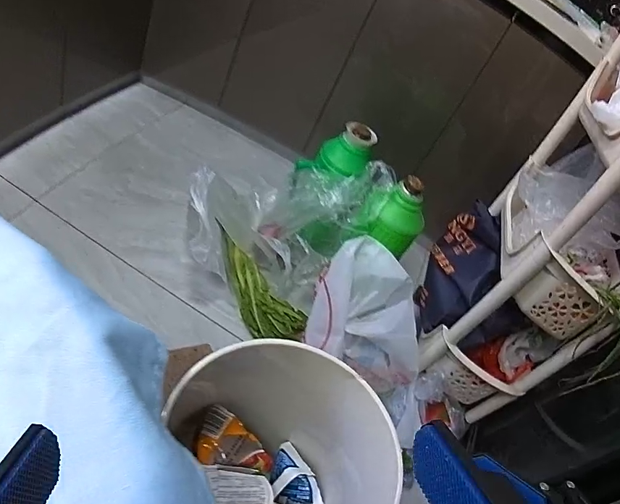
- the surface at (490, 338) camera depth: 85 centimeters
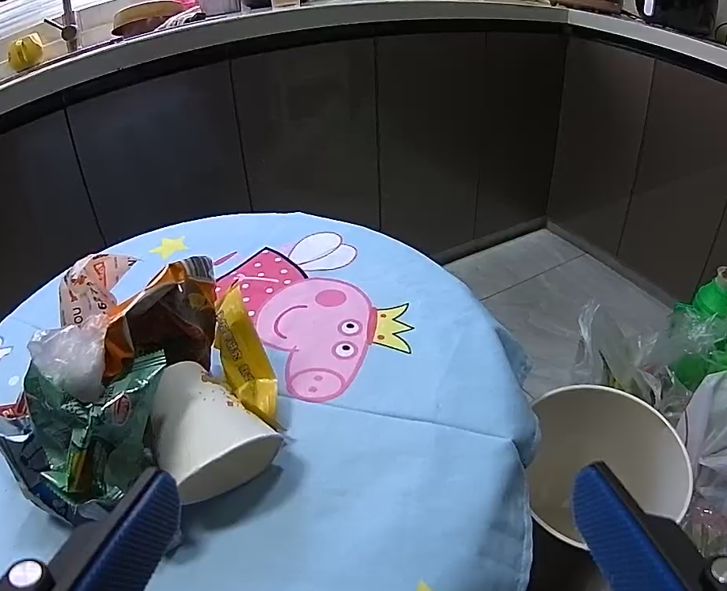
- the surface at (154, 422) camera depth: 29 centimeters
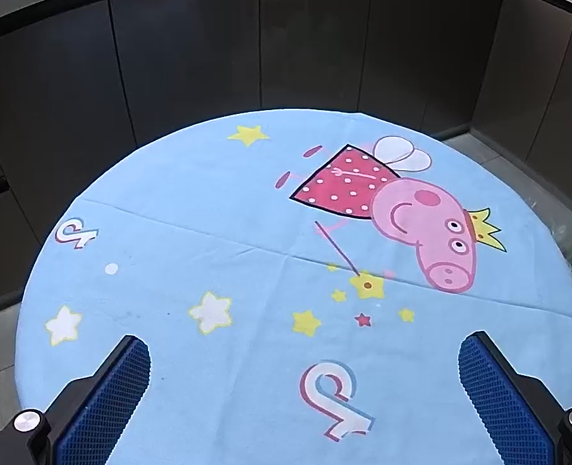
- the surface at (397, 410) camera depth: 25 centimeters
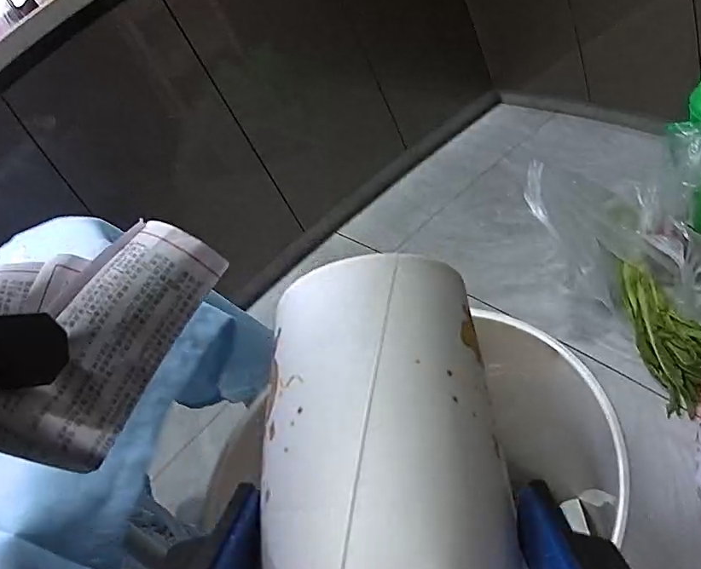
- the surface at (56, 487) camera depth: 16 centimeters
